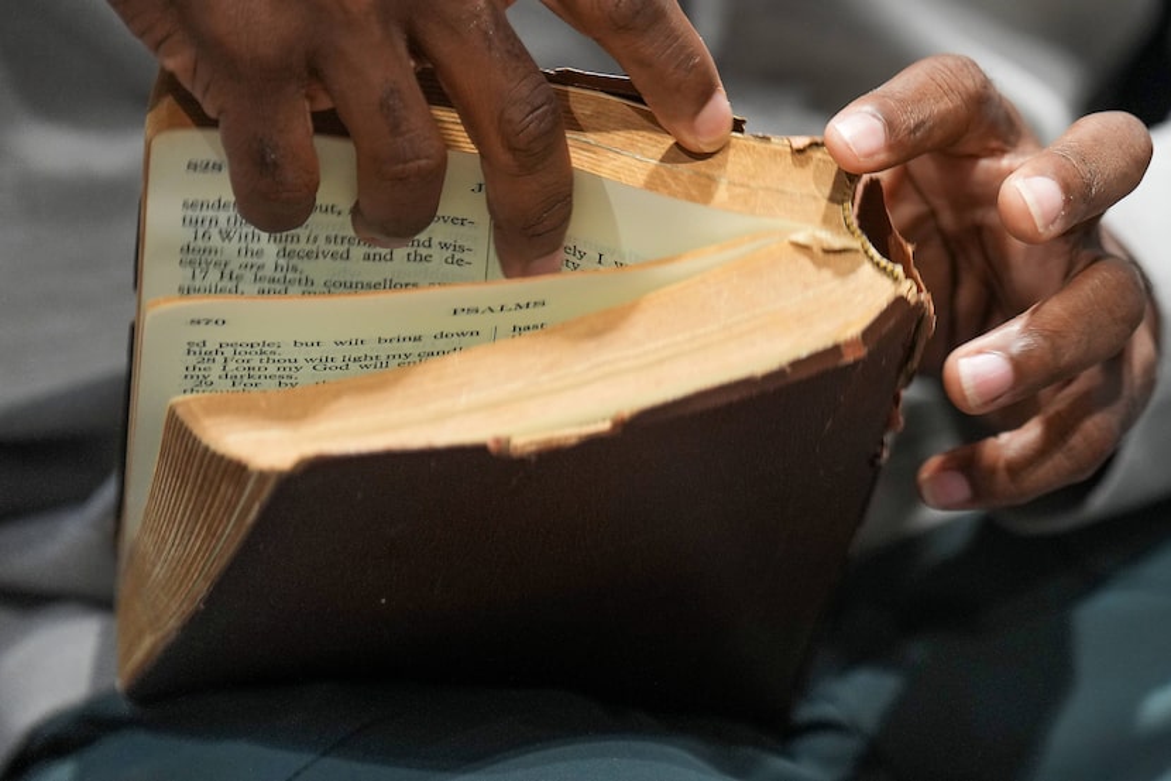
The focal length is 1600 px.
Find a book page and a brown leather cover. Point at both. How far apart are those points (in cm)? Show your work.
Book page: at (354, 281), depth ≈ 31.0 cm
Brown leather cover: at (567, 555), depth ≈ 30.1 cm
Gap in the image plane ≈ 6.7 cm
Depth gap = 31.0 - 30.1 = 0.9 cm
Total distance = √(gap in the image plane² + depth gap²) = √(6.7² + 0.9²) = 6.8 cm
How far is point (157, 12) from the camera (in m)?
0.290
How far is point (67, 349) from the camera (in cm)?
40.4
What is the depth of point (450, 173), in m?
0.306
